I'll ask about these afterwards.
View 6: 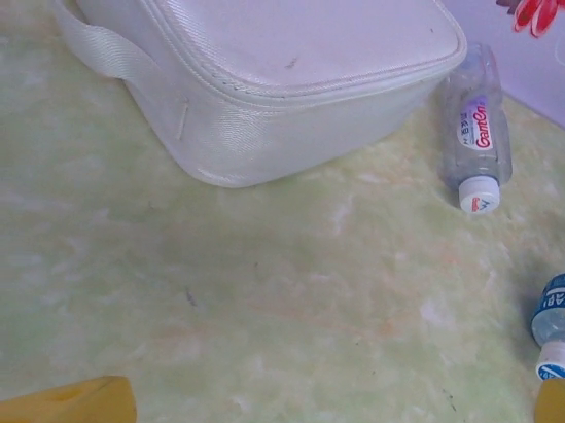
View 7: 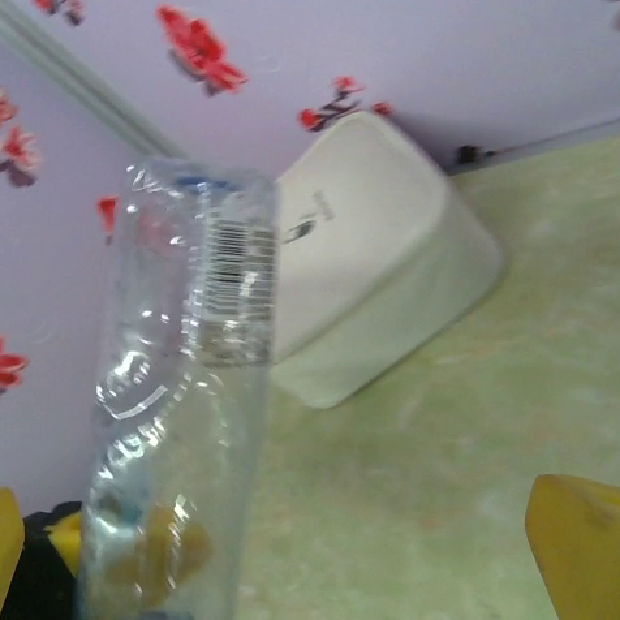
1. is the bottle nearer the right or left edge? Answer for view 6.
right
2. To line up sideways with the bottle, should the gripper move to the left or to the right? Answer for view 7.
left
